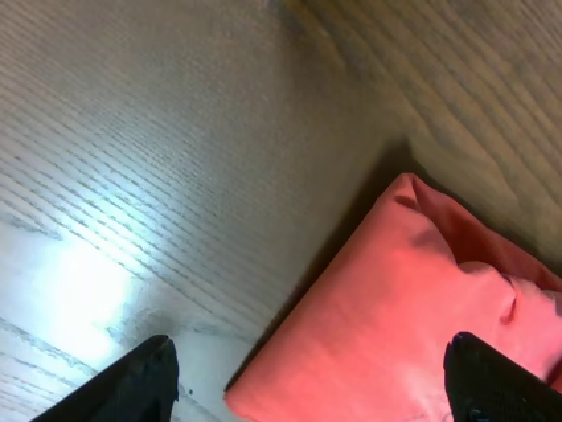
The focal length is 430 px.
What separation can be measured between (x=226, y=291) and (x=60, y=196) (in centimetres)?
11.7

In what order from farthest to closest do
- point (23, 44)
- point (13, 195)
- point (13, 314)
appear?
point (13, 314) → point (13, 195) → point (23, 44)

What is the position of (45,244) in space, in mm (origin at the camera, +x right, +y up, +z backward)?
(-141, -20, -268)

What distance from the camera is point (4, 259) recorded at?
0.879 ft

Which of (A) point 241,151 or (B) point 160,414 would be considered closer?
(B) point 160,414

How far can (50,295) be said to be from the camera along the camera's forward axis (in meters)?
0.28

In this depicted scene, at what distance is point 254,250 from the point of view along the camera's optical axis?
0.29m

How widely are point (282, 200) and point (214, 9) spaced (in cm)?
11.9

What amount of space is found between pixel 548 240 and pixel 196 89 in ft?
0.91

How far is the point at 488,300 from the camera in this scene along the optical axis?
25.2 centimetres

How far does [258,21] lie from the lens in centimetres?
24.7

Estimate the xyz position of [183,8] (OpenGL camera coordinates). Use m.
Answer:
(-0.054, 0.113, -0.241)

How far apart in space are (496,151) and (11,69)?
0.30 m

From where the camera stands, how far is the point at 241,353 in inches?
12.05

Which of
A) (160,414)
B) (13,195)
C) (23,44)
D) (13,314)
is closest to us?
(160,414)

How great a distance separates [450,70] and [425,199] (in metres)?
0.09

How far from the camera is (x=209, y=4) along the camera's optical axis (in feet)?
0.79

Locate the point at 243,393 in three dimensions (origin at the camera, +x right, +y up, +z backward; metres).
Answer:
(-0.024, -0.123, -0.293)

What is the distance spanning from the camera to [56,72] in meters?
0.24

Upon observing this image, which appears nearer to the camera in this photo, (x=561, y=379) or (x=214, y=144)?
(x=214, y=144)

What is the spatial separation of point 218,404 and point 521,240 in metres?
0.26

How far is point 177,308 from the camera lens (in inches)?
11.44

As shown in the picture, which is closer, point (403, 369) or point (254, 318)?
point (403, 369)
